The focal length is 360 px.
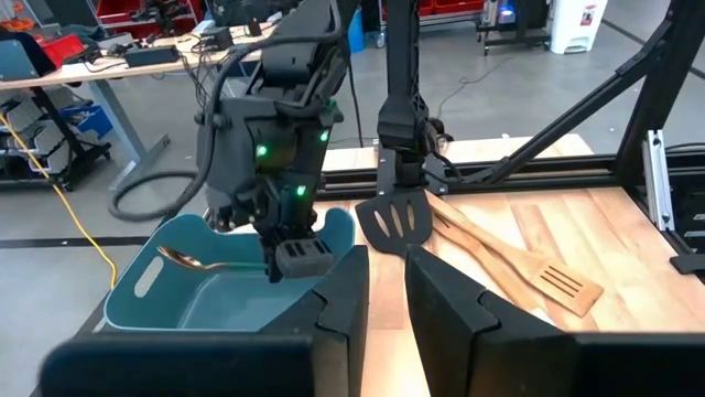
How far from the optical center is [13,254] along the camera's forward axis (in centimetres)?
205.8

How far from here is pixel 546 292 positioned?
0.462 meters

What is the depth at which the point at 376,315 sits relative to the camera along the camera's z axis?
0.475 m

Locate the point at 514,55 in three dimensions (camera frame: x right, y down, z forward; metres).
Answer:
(1.577, -1.447, 3.504)

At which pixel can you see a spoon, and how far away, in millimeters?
[188,261], 517 millimeters

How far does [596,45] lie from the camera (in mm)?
3444

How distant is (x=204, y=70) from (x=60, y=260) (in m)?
1.342

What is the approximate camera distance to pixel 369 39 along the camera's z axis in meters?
4.363

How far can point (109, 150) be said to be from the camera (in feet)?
9.647

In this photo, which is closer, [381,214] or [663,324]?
[663,324]

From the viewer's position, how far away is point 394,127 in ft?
1.856

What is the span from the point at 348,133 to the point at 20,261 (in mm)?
2133

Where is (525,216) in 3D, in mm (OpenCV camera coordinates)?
(280, 24, 583)

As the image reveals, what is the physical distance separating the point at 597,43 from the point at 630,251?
12.949 ft

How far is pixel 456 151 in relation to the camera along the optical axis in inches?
29.59

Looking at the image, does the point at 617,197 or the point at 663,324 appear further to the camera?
the point at 617,197

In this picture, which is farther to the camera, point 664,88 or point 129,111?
point 129,111

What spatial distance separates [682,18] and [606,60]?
344.5cm
